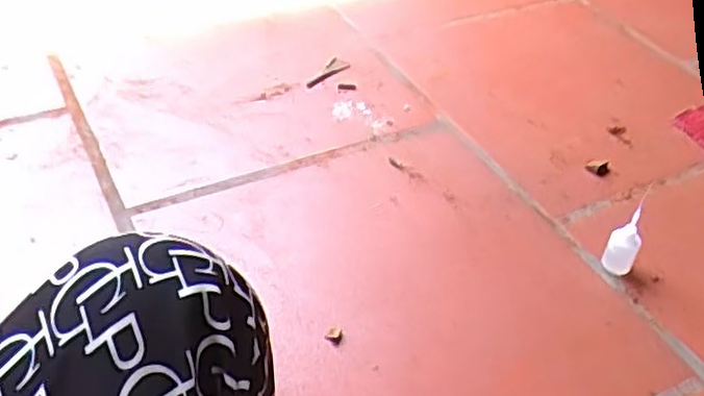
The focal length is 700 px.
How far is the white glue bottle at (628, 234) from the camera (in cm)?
85.1
